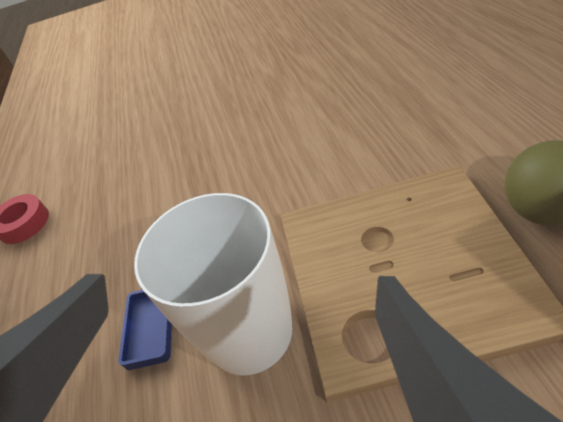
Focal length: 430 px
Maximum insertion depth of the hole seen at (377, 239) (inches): 0.3 in
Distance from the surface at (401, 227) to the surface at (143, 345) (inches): 9.1 in
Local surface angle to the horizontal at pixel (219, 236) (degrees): 88 deg
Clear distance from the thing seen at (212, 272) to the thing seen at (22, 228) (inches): 9.6 in
